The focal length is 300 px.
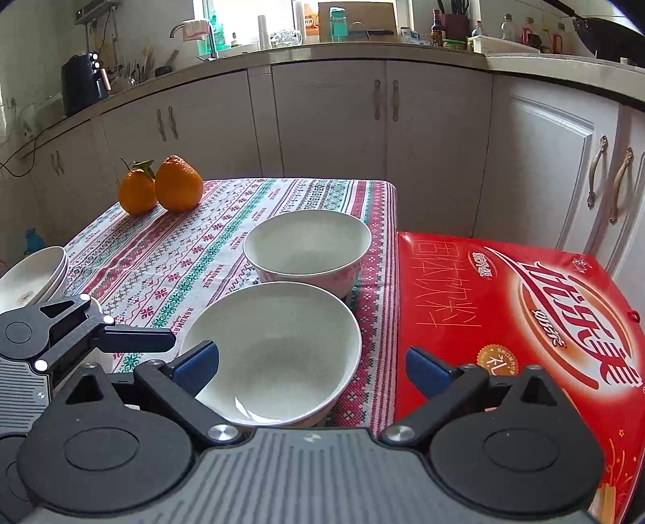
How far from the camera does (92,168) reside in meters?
1.126

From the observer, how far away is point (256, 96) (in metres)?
0.894

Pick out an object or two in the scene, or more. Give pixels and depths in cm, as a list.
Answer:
- large red gift box [504, 323]: 23.7 cm
- patterned tablecloth [194, 250]: 35.5 cm

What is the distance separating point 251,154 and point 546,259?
1.004 metres

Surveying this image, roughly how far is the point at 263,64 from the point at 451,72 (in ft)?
2.032

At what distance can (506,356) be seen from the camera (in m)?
0.210

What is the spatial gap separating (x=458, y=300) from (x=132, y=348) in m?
0.277

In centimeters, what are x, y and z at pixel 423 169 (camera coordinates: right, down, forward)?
(39.6, -38.3, 97.4)

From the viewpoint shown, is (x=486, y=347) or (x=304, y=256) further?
(x=304, y=256)

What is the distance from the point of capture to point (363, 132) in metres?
0.931

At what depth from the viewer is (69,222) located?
4.474 ft

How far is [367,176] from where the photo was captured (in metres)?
1.032

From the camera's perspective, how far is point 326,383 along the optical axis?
184mm

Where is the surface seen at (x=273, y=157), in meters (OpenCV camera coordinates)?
(-0.142, -0.438, 1.041)

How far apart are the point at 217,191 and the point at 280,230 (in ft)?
0.871

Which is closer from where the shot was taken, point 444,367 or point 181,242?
point 444,367

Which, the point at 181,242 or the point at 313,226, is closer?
the point at 313,226

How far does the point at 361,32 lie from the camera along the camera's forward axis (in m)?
0.981
